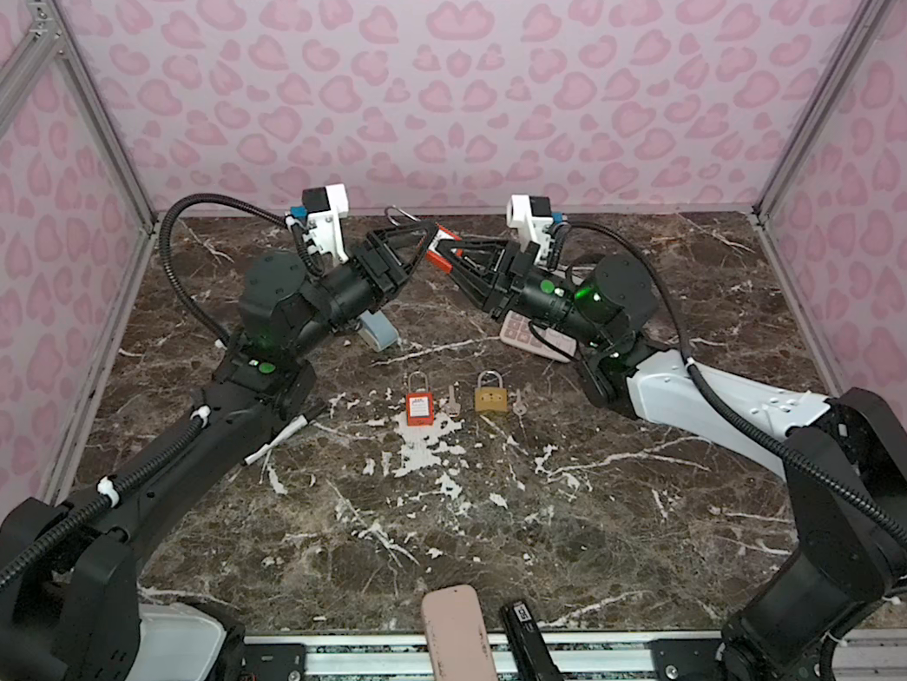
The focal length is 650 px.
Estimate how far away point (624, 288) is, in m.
0.627
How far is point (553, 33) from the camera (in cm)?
99.3
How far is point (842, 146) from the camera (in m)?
1.062
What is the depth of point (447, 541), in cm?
85.0
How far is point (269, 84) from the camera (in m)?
1.059
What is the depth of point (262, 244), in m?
1.181
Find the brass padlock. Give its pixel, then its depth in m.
(496, 400), 0.967 m
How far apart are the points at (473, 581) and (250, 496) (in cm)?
31.9
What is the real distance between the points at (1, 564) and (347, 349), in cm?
63.7
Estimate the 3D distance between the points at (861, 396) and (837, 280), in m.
0.689
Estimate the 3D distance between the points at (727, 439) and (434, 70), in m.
0.714
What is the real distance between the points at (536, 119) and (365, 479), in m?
0.649
